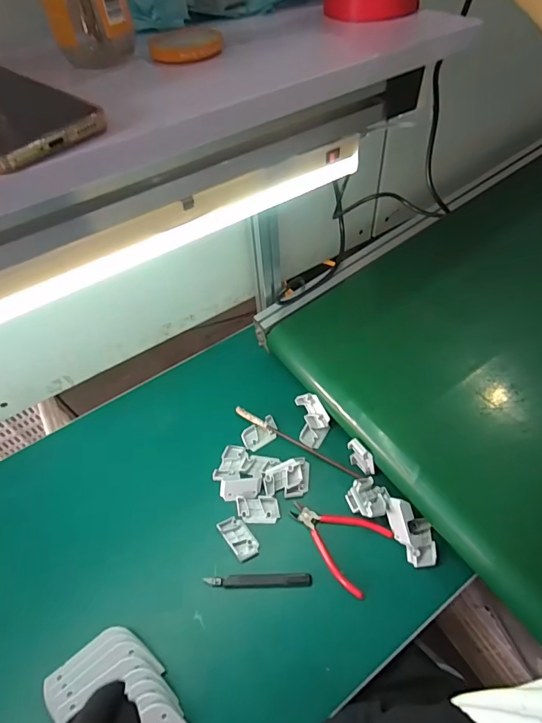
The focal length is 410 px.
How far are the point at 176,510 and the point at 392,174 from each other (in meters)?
0.815

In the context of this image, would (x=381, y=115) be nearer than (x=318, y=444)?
Yes

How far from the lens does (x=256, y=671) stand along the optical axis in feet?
1.764

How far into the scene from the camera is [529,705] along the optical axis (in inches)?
9.25

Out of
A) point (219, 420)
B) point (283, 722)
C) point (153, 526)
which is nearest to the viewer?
point (283, 722)

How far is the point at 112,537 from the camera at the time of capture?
29.67 inches

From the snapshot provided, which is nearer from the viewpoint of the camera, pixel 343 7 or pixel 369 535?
pixel 343 7

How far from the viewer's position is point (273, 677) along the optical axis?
534 millimetres

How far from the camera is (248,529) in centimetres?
62.5

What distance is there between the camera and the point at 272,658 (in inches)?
21.44

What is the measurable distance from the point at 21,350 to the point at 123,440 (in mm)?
256

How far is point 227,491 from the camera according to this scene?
2.140 feet

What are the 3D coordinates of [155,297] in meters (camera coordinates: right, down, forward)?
(-0.215, -0.118, 0.766)

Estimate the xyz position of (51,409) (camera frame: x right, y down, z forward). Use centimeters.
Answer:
(-54.7, 11.9, 102.9)

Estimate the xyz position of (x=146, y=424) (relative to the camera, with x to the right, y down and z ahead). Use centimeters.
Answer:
(-25.2, 12.8, 83.7)

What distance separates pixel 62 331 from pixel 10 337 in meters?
0.079

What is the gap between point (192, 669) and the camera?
1.750 feet

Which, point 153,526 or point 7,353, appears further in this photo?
point 153,526

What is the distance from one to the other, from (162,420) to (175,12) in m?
0.664

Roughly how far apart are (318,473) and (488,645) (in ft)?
2.357

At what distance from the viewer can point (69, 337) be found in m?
0.701

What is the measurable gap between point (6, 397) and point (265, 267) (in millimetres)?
500

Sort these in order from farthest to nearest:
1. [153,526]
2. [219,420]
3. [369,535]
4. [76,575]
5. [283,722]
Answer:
1. [219,420]
2. [153,526]
3. [76,575]
4. [369,535]
5. [283,722]
